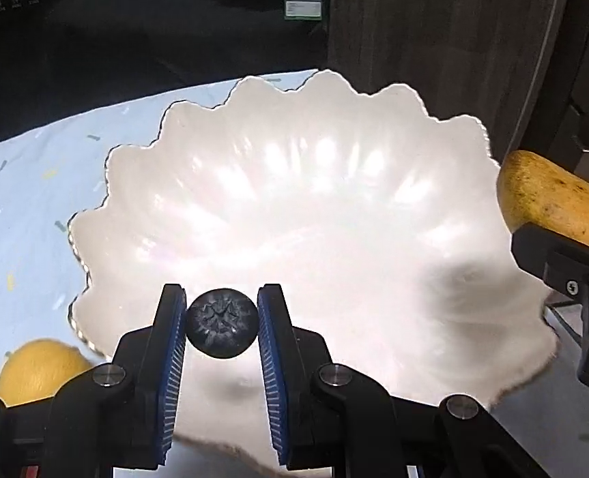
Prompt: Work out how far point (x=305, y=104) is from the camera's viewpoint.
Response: 31.5 centimetres

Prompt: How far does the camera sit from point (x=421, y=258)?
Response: 27.8 centimetres

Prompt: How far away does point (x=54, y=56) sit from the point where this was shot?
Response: 44.7 centimetres

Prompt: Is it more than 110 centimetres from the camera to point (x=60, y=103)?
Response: no

